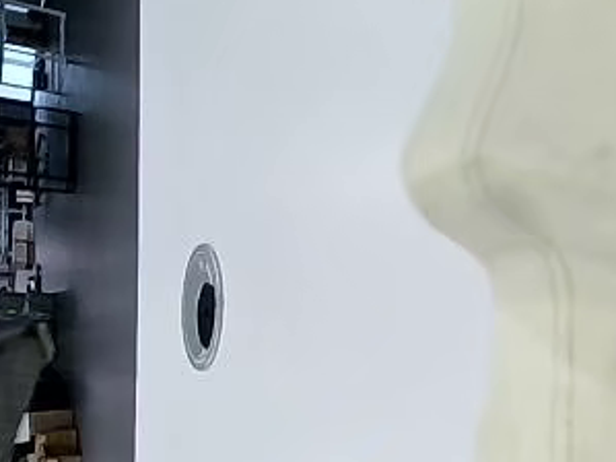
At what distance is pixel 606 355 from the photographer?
9.8 cm

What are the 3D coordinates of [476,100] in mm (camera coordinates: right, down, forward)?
(35, -27, 130)

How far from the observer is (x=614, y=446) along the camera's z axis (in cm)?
9.4

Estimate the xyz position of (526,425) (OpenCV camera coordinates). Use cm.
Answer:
(4.2, 3.8, 11.3)

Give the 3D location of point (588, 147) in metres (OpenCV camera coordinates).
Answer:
(0.045, -0.014, 0.099)

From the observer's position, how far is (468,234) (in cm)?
13.2

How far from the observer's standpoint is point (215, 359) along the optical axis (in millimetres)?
317

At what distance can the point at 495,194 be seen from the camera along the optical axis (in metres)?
0.121

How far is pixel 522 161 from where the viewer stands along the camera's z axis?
0.113 meters

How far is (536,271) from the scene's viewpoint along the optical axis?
0.368 feet

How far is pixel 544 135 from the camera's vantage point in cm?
10.9

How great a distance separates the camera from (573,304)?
0.104 meters
